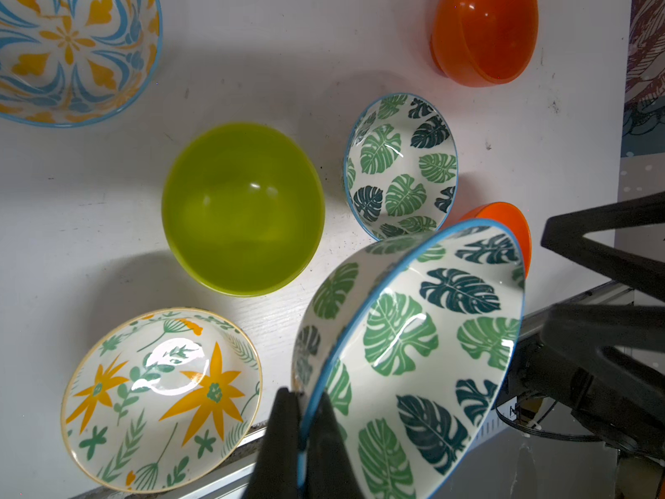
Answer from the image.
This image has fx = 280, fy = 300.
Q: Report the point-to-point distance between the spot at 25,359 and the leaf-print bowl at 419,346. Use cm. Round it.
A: Around 27 centimeters, point to point.
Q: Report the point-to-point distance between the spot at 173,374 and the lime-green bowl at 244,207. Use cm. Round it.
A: Around 14 centimeters, point to point.
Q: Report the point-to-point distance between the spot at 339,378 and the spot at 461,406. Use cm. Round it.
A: Around 7 centimeters, point to point.
